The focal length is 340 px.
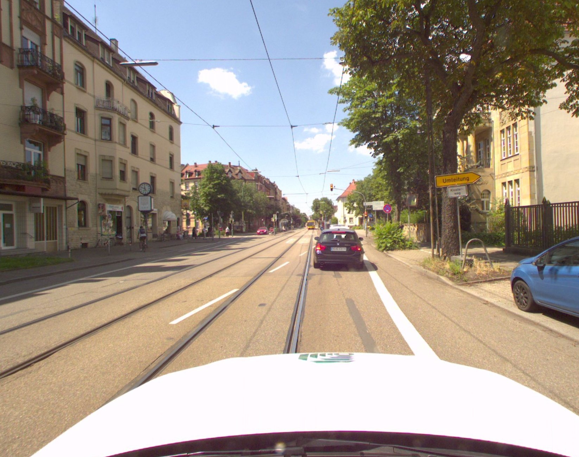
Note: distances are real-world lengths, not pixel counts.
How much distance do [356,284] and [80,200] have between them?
25389mm

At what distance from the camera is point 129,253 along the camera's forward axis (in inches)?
951

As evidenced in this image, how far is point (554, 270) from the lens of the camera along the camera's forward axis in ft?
16.3

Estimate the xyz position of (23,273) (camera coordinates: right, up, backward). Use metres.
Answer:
(-9.88, -1.68, -13.92)

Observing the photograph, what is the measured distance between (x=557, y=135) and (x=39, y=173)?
32924 mm

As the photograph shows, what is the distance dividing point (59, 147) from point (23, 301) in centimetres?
2063

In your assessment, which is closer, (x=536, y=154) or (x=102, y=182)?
(x=536, y=154)

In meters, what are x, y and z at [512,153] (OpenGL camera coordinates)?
(16.34, 5.41, -23.32)

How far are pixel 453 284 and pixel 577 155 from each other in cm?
2031

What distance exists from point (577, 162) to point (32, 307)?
28632 mm

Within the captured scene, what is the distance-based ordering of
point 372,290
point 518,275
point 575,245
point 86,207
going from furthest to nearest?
point 86,207 → point 372,290 → point 518,275 → point 575,245

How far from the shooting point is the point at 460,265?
9.75m

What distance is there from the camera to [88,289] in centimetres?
989

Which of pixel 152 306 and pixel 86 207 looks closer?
pixel 152 306

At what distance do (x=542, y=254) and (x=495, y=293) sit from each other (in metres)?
2.28

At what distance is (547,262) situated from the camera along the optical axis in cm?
524

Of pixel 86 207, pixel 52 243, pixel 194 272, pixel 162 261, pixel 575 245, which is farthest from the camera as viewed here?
pixel 86 207

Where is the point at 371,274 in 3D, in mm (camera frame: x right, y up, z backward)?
(2635, -1427, -10518)

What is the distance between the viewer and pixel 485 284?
27.7 feet

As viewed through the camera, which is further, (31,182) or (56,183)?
(56,183)

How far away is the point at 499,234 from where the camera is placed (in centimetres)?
2000

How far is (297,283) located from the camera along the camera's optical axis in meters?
9.24

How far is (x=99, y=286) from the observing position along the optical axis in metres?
10.1
